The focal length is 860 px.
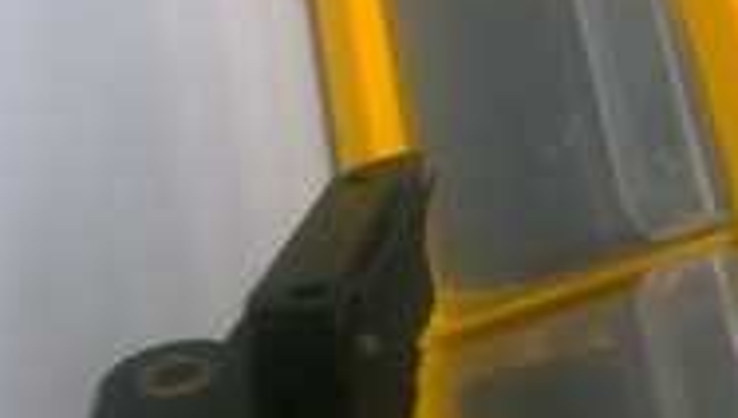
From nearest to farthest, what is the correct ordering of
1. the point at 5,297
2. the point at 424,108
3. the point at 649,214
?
the point at 649,214, the point at 5,297, the point at 424,108

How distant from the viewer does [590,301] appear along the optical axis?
15.9cm

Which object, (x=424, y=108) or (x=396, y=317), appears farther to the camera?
(x=424, y=108)

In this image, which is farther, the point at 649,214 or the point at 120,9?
the point at 120,9

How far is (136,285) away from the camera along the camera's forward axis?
187 mm

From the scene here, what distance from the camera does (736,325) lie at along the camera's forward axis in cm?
12.6

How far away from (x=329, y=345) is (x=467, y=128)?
12.4cm

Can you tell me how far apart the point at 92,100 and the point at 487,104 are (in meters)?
0.083

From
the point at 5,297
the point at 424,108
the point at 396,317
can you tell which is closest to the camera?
the point at 396,317

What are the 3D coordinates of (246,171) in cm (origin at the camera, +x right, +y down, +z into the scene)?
(-2.7, -0.9, 21.0)

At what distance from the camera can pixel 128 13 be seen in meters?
0.205

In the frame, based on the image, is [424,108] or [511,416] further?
[424,108]

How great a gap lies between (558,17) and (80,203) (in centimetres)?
10.3

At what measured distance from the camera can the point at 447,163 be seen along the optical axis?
197 millimetres

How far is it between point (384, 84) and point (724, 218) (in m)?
0.100

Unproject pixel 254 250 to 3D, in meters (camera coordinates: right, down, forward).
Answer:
(-0.025, 0.009, 0.205)

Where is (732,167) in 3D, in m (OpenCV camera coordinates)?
(0.057, -0.006, 0.128)

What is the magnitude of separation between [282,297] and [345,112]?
0.141m

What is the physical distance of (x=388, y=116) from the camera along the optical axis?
207mm

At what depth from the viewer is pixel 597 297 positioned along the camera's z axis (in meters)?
0.157

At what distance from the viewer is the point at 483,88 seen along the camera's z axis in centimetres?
18.8

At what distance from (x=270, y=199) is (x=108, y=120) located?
3.9cm

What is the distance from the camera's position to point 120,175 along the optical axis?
19.3 cm
